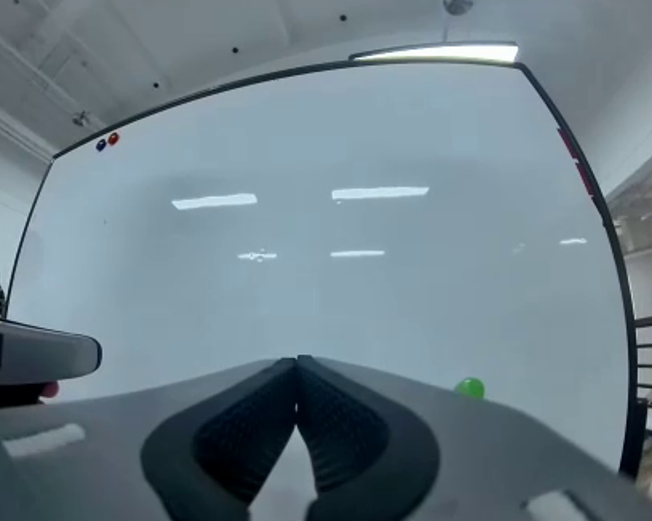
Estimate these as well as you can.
### At what distance from the camera does the whiteboard located at column 328, row 277 appear? Report lengths in centimetres. Leave out the unit.
24.6

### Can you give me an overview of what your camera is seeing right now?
My gripper is pointed at a large, blank whiteboard with a dark frame, and its glossy surface reflects several ceiling lights. A few small colored round objects are around it, including a red and a blue one at the upper left and a green one near the bottom right. A pale ceiling with a bright light is visible above the board.

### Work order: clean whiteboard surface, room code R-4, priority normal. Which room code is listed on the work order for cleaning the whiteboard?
R-4

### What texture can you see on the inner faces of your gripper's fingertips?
A fine, bumpy grid-like texture

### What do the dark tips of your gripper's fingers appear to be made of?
Black rubber or soft plastic

